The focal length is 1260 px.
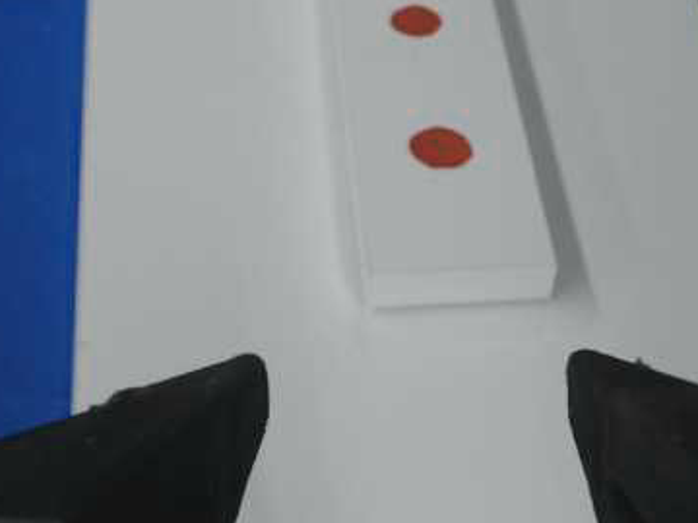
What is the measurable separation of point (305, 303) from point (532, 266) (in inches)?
2.61

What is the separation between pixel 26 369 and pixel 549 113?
18.6 cm

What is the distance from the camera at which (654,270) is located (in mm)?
375

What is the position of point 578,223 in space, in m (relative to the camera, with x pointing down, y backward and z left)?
(-0.012, -0.387, -0.071)

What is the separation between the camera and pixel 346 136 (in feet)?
1.28

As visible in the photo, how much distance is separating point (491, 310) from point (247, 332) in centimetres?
7.1

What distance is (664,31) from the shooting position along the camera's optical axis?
0.45 m

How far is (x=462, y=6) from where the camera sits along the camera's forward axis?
1.405 ft

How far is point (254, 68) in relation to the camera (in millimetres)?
429

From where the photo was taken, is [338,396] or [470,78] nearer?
[338,396]

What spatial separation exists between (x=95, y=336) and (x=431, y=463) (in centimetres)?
10.2

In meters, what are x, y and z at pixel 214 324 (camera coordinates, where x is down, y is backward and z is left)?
(0.018, -0.361, 0.038)

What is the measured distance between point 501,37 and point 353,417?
0.15m

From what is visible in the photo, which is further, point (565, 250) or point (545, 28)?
point (545, 28)

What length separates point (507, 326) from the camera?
361 millimetres

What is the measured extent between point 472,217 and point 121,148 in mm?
116

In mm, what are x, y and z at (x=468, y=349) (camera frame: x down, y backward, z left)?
(25, -356, -34)

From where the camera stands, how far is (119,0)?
45.1 centimetres

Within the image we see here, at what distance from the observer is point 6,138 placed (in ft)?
1.34

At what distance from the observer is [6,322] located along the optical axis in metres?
0.36
